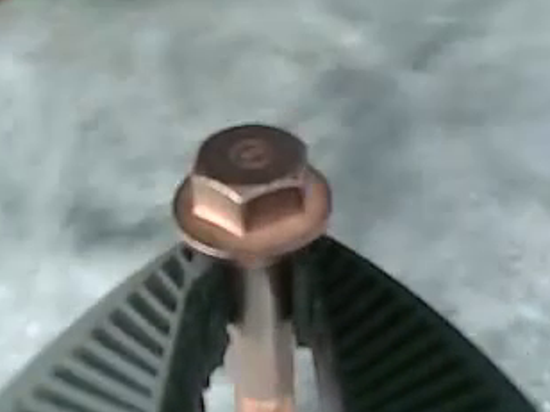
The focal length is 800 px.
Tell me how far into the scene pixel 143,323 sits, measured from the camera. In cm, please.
10.4 cm
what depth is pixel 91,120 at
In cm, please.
12.7 cm
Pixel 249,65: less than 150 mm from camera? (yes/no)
Yes
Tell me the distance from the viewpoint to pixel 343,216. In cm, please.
13.3 cm
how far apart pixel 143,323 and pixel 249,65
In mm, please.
42 mm
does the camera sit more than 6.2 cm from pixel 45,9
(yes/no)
Yes
